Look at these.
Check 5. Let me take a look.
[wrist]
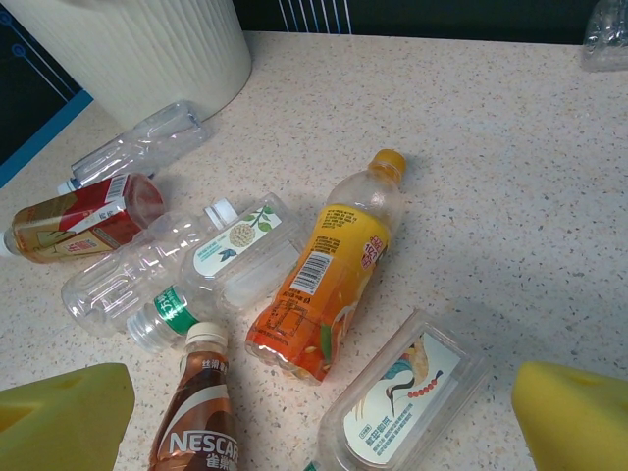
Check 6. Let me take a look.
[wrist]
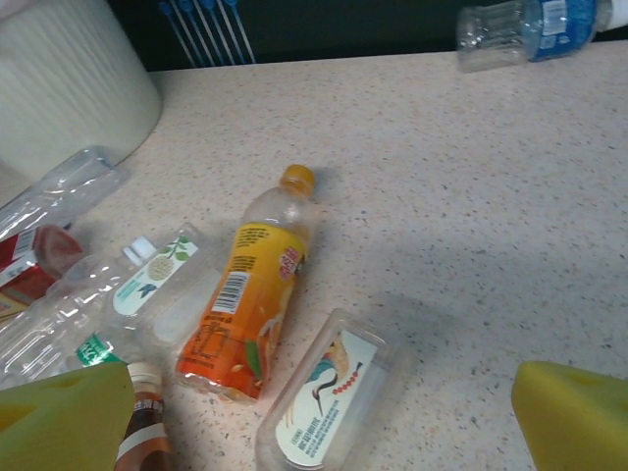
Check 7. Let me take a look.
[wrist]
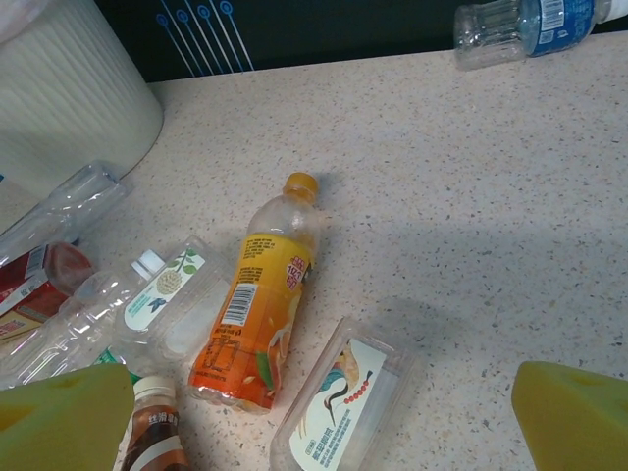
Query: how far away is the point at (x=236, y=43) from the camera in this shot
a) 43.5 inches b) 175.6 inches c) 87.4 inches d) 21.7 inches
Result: d) 21.7 inches
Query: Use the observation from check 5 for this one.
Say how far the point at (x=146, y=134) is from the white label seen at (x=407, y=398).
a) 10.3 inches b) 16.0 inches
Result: b) 16.0 inches
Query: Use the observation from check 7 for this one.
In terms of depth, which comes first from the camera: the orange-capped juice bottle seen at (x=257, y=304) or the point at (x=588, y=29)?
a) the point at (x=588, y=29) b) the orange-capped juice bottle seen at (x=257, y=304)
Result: b) the orange-capped juice bottle seen at (x=257, y=304)
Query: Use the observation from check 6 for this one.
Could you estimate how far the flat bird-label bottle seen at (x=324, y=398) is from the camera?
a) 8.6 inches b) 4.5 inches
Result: a) 8.6 inches
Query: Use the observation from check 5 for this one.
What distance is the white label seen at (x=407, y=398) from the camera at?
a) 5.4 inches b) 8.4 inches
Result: b) 8.4 inches
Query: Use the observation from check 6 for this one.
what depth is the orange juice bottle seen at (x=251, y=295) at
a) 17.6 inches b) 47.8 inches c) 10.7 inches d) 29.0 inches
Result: c) 10.7 inches
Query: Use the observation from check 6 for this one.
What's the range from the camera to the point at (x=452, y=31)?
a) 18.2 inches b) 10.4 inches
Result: a) 18.2 inches
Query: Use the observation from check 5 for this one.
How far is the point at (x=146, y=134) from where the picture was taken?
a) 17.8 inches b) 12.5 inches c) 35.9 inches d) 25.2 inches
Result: a) 17.8 inches
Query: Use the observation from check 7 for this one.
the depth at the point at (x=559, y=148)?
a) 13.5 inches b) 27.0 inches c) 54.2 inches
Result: a) 13.5 inches
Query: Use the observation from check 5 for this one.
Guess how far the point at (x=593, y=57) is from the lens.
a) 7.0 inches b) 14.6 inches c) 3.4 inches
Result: b) 14.6 inches
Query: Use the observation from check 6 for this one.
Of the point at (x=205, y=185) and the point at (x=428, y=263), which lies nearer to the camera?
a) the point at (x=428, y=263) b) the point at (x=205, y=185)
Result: a) the point at (x=428, y=263)
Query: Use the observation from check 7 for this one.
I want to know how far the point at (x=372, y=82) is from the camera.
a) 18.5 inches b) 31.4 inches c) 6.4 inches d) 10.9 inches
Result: a) 18.5 inches
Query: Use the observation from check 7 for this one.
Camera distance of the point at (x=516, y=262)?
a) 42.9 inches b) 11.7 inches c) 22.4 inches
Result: b) 11.7 inches
